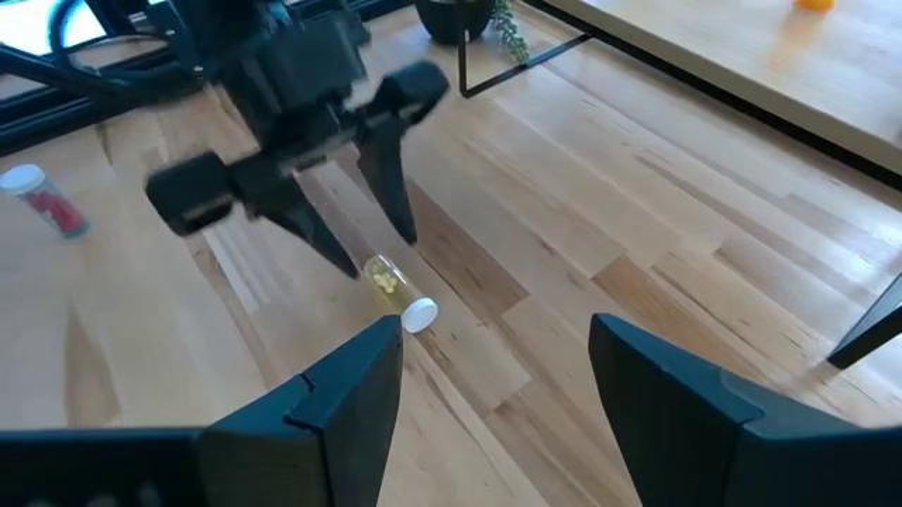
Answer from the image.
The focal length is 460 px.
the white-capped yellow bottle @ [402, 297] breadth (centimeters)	2.5
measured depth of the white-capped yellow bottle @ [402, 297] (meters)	0.341
